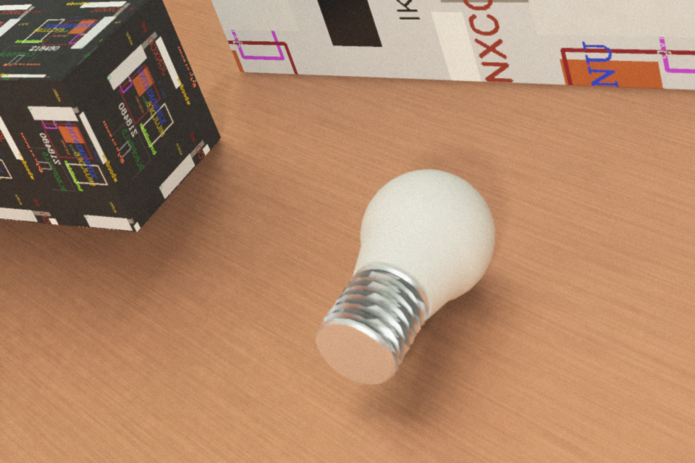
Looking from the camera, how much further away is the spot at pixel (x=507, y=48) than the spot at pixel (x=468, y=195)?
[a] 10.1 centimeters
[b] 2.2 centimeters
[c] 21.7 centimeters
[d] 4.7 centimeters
[a]
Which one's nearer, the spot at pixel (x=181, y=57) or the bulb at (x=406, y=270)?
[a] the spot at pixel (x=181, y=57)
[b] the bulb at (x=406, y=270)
[b]
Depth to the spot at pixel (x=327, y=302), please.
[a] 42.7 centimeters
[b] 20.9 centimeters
[a]
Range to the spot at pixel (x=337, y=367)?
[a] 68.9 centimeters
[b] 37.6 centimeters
[b]
